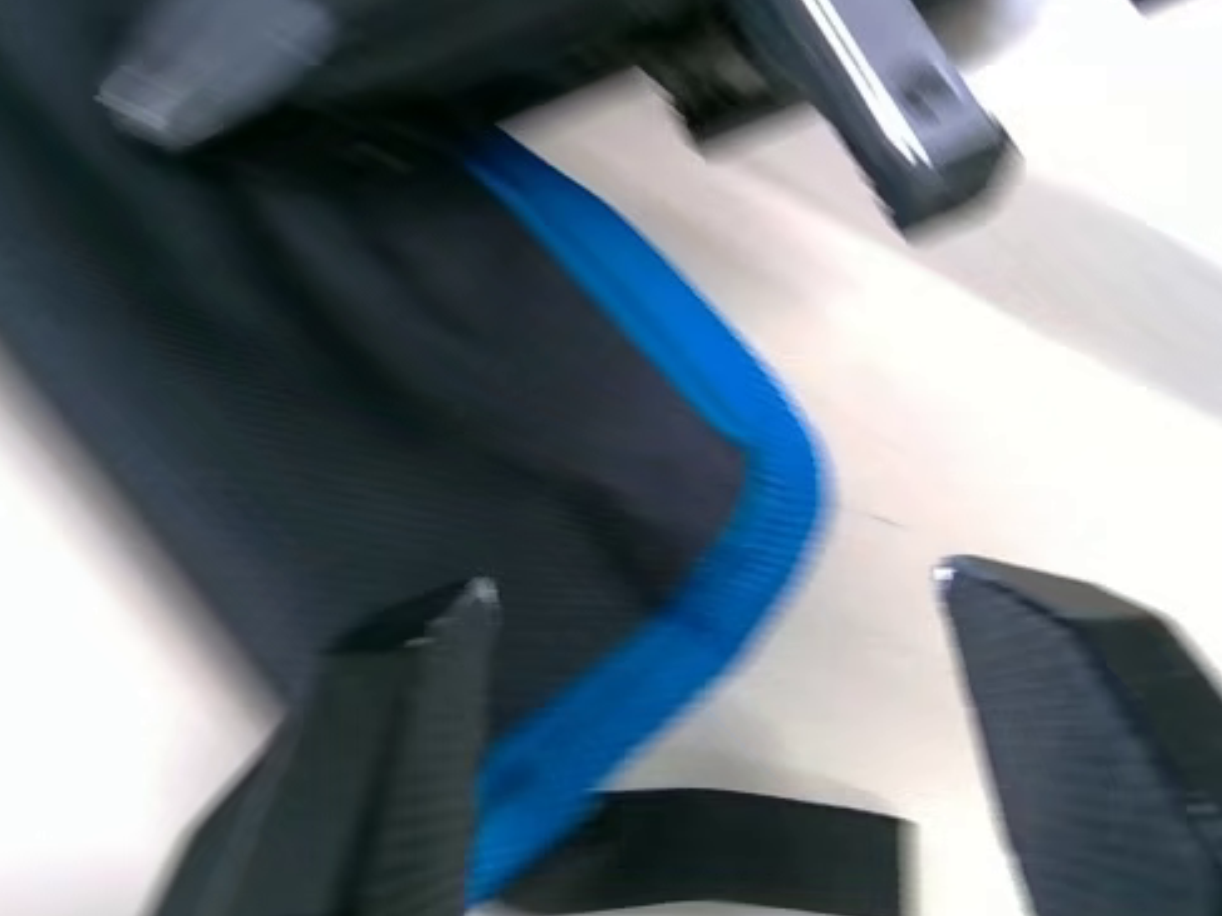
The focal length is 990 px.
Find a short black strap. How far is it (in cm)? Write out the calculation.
Pixel: (656, 846)
Edge pixels: (705, 900), (707, 792)
Size in the image = sqrt((707 - 705)^2 + (900 - 792)^2) = 108 px
True size ≈ 1.4 cm
Distance from the camera = focal length * true size / size in the image = 990 * 1.4 / 108 = 12.8 cm
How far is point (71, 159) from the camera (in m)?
0.13
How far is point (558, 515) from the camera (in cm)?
13.3
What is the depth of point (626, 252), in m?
0.16
